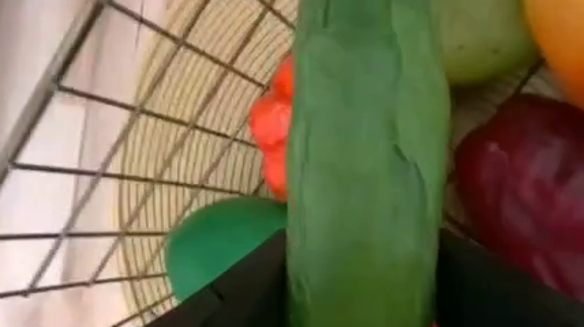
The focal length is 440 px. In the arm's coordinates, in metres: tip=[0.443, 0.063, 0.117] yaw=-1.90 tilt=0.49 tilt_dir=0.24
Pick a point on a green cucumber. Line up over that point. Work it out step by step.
Green cucumber: at (369, 154)
Where the gripper would land: (358, 249)
Gap right in the image ≈ 0.009 m
Gap up in the image ≈ 0.020 m
Image right, in the arm's axes = (cos(yaw), sin(yaw)) = (cos(-1.90), sin(-1.90)) = (-0.323, -0.946)
Image up, in the arm's axes = (-sin(yaw), cos(yaw)) = (0.946, -0.323)
Move = gap right × image right + gap up × image up = 0.009 × (-0.323, -0.946) + 0.020 × (0.946, -0.323) = (0.016, -0.015) m
Target = tip + move = (0.443, 0.063) + (0.016, -0.015) = (0.459, 0.048) m
Length of the move = √(0.016² + (-0.015)²) = 0.022 m
Lined up already (within 0.02 m)? 0.022 ≥ 0.02, so no
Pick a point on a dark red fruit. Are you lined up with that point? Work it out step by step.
Dark red fruit: at (573, 196)
Where the gripper would land: (358, 249)
Gap right in the image ≈ 0.060 m
Gap up in the image ≈ 0.013 m
Image right, in the arm's axes = (cos(yaw), sin(yaw)) = (cos(-1.90), sin(-1.90)) = (-0.323, -0.946)
Image up, in the arm's axes = (-sin(yaw), cos(yaw)) = (0.946, -0.323)
Move = gap right × image right + gap up × image up = 0.060 × (-0.323, -0.946) + 0.013 × (0.946, -0.323) = (-0.007, -0.061) m
Target = tip + move = (0.443, 0.063) + (-0.007, -0.061) = (0.436, 0.002) m
Length of the move = √((-0.007)² + (-0.061)²) = 0.061 m
Lined up (within 0.02 m)? 0.061 ≥ 0.02, so no
